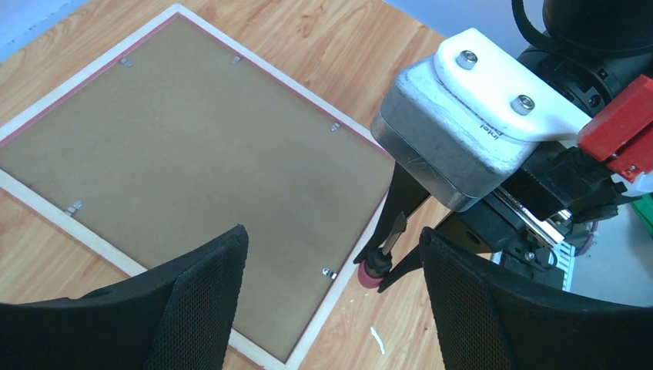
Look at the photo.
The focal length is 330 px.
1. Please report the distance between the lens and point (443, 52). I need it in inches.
About 3.7 in.
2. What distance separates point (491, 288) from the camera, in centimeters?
About 7.9 cm.
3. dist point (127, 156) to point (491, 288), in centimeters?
About 44.3 cm.
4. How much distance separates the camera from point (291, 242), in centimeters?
About 41.7 cm.
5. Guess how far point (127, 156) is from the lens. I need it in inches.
About 16.0 in.
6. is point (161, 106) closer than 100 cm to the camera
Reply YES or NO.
YES.
